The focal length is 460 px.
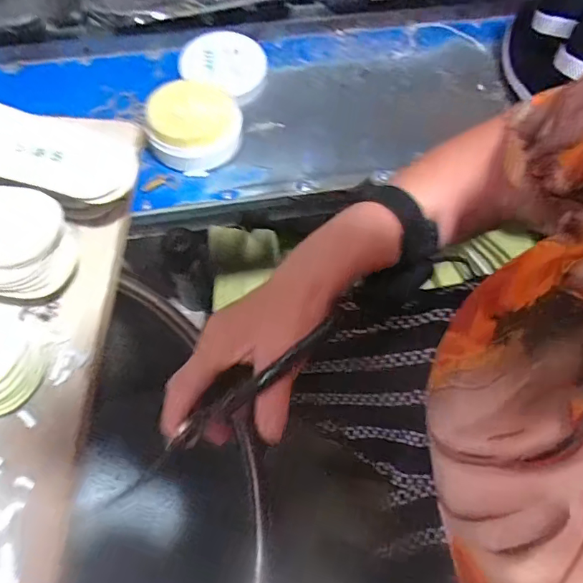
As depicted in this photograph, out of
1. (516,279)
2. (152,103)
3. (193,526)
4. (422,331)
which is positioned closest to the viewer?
(516,279)

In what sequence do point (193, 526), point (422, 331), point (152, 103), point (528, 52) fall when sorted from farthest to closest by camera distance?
1. point (528, 52)
2. point (152, 103)
3. point (422, 331)
4. point (193, 526)

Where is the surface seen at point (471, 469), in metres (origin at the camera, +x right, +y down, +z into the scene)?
(0.091, 0.090, 0.232)

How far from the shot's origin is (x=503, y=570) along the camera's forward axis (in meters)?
0.213

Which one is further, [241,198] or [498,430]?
[241,198]

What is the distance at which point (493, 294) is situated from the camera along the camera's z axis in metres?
0.262

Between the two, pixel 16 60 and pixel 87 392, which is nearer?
pixel 87 392

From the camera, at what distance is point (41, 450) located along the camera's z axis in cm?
34.5

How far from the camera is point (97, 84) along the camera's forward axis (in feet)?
1.864

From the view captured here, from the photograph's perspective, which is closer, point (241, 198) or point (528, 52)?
point (241, 198)

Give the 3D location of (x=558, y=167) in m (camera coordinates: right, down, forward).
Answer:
(0.154, -0.072, 0.266)

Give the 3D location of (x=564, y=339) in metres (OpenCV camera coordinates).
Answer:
(0.121, 0.021, 0.203)

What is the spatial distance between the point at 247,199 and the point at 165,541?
327 millimetres

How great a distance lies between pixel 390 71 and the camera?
0.599 meters

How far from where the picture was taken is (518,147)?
0.978 feet

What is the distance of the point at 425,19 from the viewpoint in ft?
2.027

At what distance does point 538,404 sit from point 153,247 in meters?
0.785

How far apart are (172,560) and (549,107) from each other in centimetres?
40.5

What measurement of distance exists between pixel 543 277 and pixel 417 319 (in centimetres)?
19.8

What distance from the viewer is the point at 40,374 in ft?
1.162

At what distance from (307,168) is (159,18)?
27.3cm

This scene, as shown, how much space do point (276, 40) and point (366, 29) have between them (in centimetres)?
12.1

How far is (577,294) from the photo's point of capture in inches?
7.76
